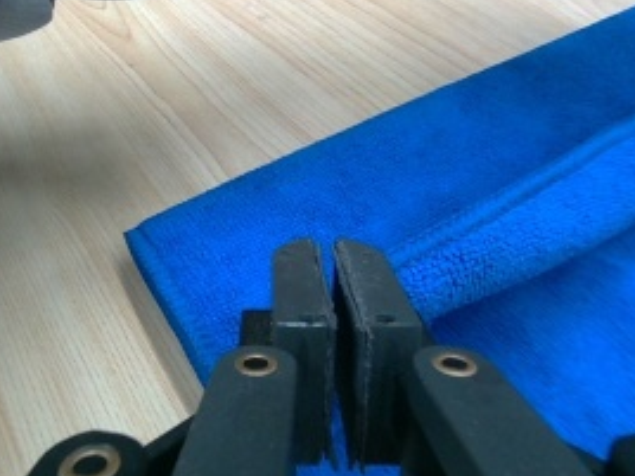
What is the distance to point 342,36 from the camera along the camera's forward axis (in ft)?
0.925

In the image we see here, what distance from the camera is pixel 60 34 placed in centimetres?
28.3

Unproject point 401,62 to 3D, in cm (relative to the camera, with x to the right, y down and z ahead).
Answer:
(4.2, -8.9, 26.7)

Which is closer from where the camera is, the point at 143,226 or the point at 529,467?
the point at 529,467

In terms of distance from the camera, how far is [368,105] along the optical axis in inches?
9.65

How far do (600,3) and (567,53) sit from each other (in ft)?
0.245

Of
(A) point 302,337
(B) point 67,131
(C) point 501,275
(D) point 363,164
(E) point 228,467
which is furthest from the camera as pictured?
(B) point 67,131

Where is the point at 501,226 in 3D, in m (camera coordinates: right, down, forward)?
(0.053, -0.003, 0.153)

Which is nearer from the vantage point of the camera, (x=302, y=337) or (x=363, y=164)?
(x=302, y=337)

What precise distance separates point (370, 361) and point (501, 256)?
0.281 feet

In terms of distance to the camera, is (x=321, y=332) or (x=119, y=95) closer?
(x=321, y=332)

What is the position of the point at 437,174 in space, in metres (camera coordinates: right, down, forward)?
(0.047, -0.025, 0.209)

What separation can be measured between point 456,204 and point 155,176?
0.122 meters

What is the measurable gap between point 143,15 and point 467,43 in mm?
184

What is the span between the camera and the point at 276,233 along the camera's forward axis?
0.611ft

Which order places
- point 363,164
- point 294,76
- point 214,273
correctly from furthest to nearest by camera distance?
1. point 294,76
2. point 363,164
3. point 214,273

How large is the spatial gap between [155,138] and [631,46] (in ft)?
0.768

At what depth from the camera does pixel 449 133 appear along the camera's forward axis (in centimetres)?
22.2

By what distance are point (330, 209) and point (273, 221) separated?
0.073ft

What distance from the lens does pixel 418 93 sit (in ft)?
0.822

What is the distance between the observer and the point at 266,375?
0.067 metres

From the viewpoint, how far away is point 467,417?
0.060 metres

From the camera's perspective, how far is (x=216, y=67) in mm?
263
